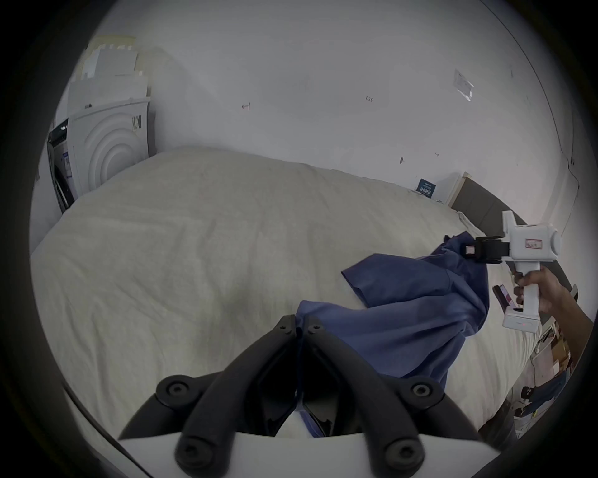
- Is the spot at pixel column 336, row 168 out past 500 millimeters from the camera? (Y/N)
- Y
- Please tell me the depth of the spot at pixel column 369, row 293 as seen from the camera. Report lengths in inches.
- Approximately 10.6 inches.
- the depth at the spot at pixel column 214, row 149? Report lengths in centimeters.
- 81.3 centimeters, roughly.
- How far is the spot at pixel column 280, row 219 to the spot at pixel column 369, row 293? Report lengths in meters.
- Roughly 0.248 meters.
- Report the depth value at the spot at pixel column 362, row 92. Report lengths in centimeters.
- I'd estimate 70.4 centimeters.
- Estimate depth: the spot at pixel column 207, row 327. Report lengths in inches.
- Roughly 7.5 inches.
